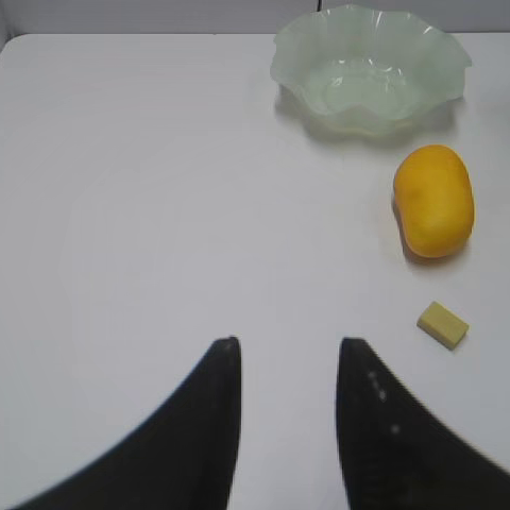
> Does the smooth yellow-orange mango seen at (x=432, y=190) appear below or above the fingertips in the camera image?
Above
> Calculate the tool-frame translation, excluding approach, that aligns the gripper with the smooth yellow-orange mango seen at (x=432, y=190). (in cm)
Right by 12.3 centimetres and down by 4.3 centimetres
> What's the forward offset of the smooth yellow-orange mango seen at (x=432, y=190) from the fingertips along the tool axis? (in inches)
12.4 inches
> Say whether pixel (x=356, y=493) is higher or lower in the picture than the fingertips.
Lower
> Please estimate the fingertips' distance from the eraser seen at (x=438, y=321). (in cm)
30.1 centimetres
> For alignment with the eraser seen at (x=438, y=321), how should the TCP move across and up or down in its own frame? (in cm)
Right by 11.7 centimetres and down by 12.5 centimetres
